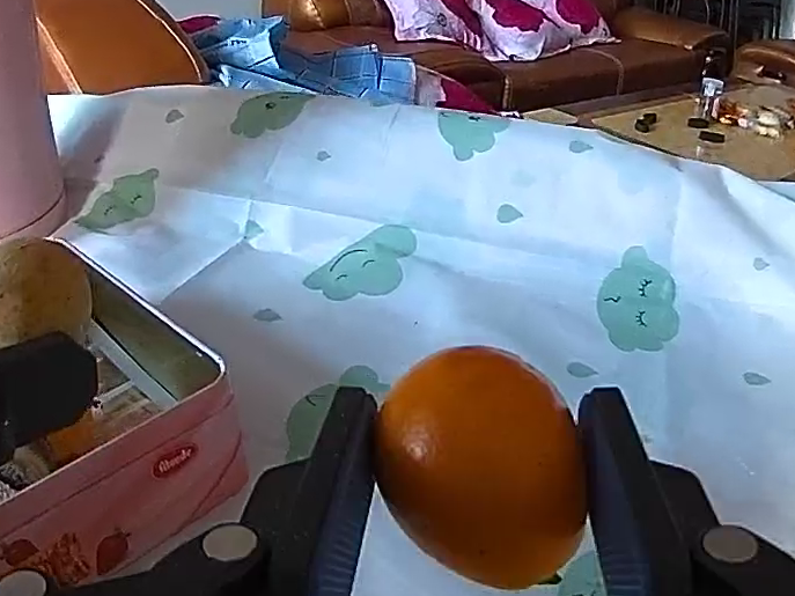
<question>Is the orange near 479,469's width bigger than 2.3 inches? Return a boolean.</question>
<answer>false</answer>
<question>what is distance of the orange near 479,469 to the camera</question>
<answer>The camera is separated from the orange near 479,469 by 3.9 inches.</answer>
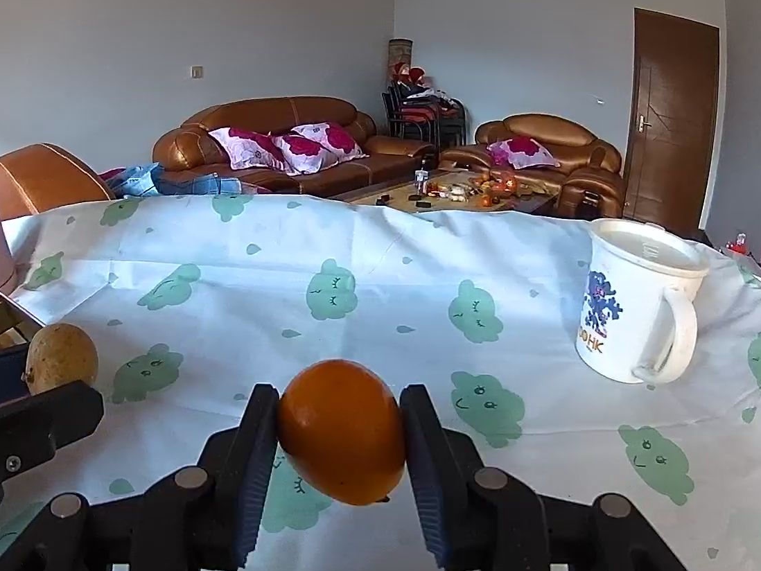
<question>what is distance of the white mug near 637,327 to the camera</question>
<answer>The camera is separated from the white mug near 637,327 by 9.0 inches.</answer>
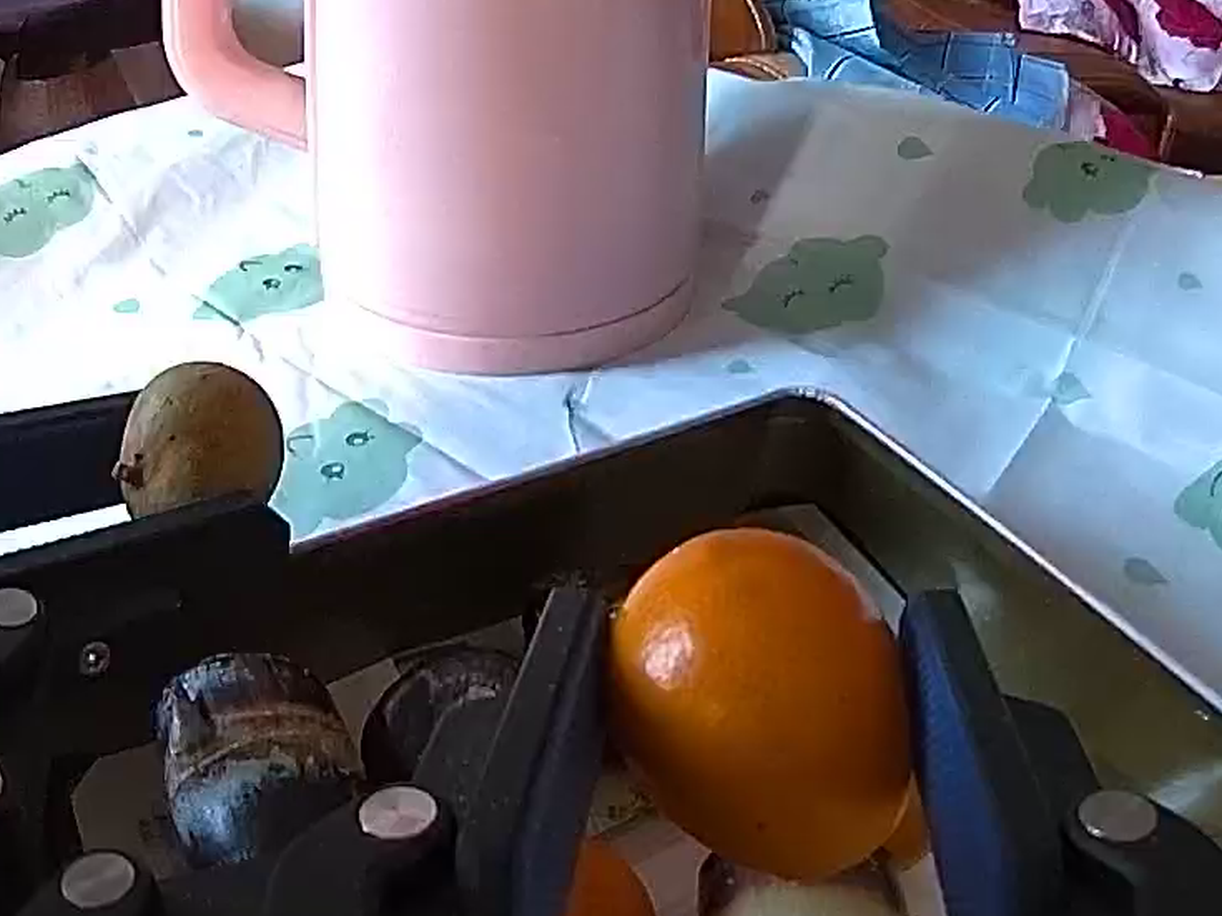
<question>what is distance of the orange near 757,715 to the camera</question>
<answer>The camera is separated from the orange near 757,715 by 3.9 inches.</answer>
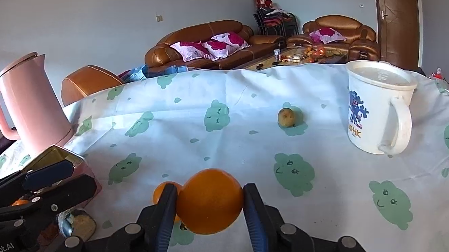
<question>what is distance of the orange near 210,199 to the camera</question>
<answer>The camera is separated from the orange near 210,199 by 4.2 inches.</answer>
